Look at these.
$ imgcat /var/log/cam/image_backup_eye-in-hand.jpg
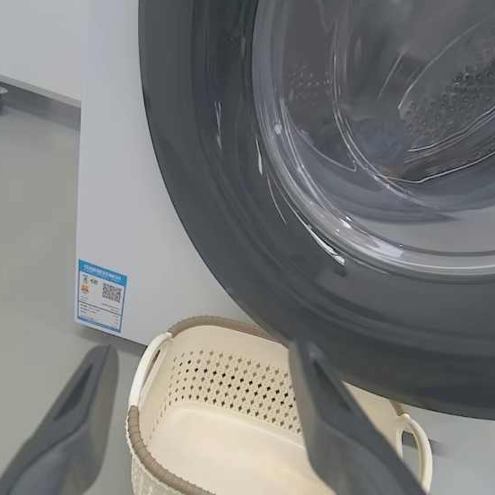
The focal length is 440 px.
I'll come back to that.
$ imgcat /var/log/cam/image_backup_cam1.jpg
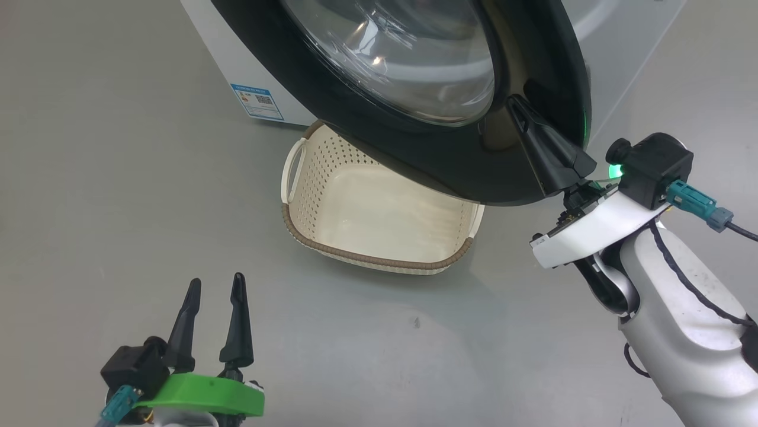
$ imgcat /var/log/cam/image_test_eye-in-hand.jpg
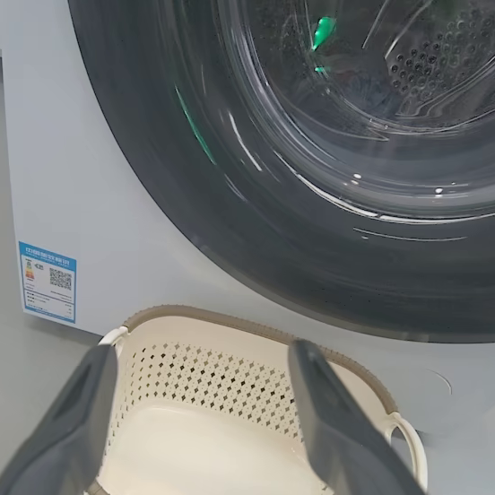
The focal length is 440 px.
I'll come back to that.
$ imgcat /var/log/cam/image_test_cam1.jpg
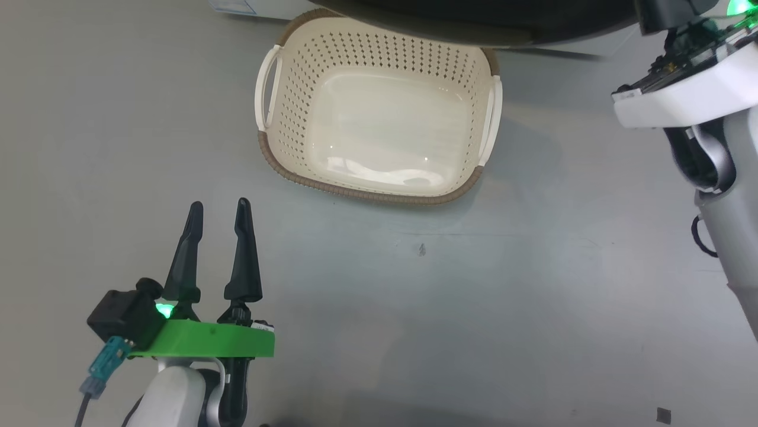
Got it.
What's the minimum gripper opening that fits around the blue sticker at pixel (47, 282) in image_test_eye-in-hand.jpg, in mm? I'd put it at 60 millimetres.
